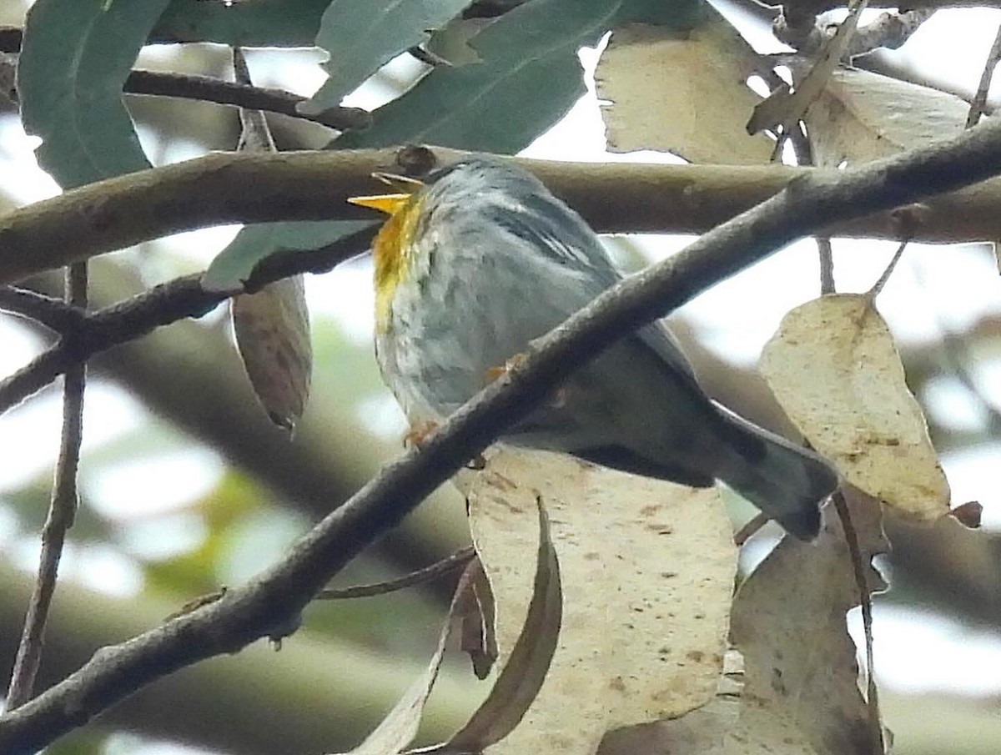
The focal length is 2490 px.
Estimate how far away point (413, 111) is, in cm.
50.0
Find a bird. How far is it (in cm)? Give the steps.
Position in the image: (525, 288)
Edge pixels: (352, 199), (817, 528)
Span in the image = sqrt((817 - 352)**2 + (528 - 199)**2) = 570 px
Actual span ~ 12.3 cm
Distance = focal length * actual span / span in the image = 2490 * 12.3 / 570 = 53.7 cm
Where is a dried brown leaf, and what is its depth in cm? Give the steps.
Position in the image: (606, 591)
Edge pixels: (555, 455), (655, 717)
Span in the image = sqrt((655 - 555)**2 + (717 - 455)**2) = 280 px
Actual span ~ 4.9 cm
Distance = focal length * actual span / span in the image = 2490 * 4.9 / 280 = 43.6 cm
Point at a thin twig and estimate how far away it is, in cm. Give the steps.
Position in the image: (866, 619)
Edge pixels: (837, 490), (882, 751)
Span in the image = sqrt((882 - 837)**2 + (751 - 490)**2) = 265 px
Actual span ~ 4.7 cm
Distance = focal length * actual span / span in the image = 2490 * 4.7 / 265 = 44.2 cm
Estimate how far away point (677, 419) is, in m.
0.52
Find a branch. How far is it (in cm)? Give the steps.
Position in the image: (55, 515)
Edge pixels: (22, 704), (85, 263)
Span in the image = sqrt((85 - 22)**2 + (704 - 263)**2) = 445 px
Actual span ~ 8.7 cm
Distance = focal length * actual span / span in the image = 2490 * 8.7 / 445 = 48.7 cm
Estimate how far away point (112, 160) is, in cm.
50.5
